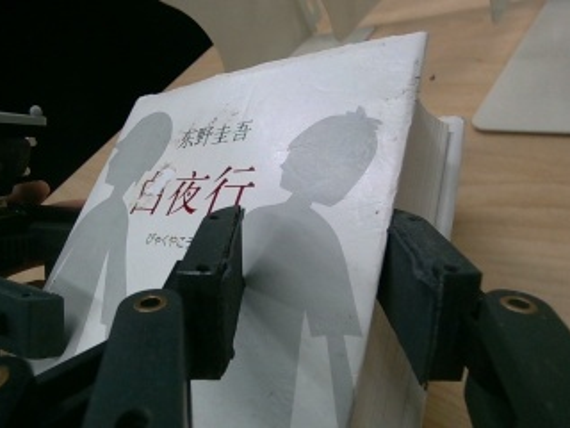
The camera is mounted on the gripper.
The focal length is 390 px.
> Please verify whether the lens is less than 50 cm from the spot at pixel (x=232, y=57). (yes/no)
Yes
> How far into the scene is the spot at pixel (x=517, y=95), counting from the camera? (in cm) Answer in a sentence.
Relative to the camera, the spot at pixel (x=517, y=95) sits at a depth of 20.2 cm.
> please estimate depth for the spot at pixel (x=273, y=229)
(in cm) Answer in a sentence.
The depth at the spot at pixel (x=273, y=229) is 9.9 cm.
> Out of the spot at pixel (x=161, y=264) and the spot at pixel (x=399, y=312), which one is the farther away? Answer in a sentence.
Between the spot at pixel (x=161, y=264) and the spot at pixel (x=399, y=312), the one lying at greater depth is the spot at pixel (x=161, y=264).
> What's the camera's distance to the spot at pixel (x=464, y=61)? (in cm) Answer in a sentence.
The range from the camera to the spot at pixel (x=464, y=61) is 24.9 cm.
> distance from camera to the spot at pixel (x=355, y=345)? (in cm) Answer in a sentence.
The depth of the spot at pixel (x=355, y=345) is 7.6 cm.
